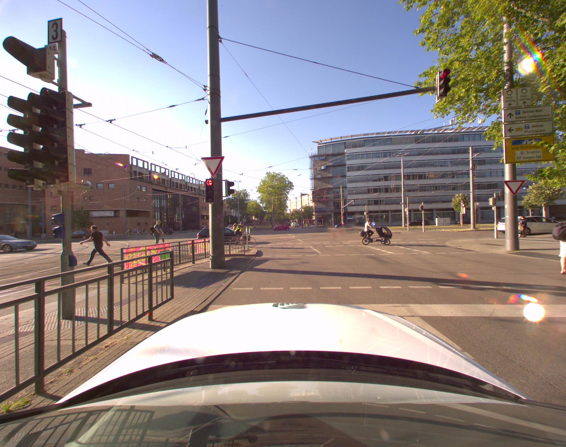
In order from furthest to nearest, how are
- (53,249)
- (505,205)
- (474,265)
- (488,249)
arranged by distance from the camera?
(505,205) → (53,249) → (488,249) → (474,265)

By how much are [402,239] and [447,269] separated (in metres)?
11.7

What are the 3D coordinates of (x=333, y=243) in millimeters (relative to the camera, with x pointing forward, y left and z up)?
(15346, -3388, -1549)

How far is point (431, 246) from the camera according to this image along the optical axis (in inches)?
516

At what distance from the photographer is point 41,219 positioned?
5435 centimetres

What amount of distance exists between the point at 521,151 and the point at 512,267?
6792mm

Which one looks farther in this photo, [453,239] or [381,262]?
[453,239]

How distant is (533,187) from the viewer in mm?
26707

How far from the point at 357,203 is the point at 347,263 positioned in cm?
5489

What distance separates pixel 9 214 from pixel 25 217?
1516 centimetres

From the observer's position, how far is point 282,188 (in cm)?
6651

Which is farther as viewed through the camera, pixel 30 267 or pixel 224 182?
pixel 30 267

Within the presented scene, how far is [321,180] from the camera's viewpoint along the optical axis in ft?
210

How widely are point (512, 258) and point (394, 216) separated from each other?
5529 cm

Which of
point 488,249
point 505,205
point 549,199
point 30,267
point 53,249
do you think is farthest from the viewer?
point 505,205

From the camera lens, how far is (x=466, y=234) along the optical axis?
67.2 feet

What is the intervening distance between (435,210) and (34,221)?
313 ft

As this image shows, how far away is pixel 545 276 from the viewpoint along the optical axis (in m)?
5.75

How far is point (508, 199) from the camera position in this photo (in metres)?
56.9

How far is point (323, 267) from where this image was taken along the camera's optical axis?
7347 mm

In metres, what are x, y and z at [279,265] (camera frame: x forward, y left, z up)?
(7.84, 0.27, -1.60)

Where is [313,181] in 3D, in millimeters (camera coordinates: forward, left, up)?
(64636, -8130, 12273)

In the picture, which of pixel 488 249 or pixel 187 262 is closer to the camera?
pixel 187 262
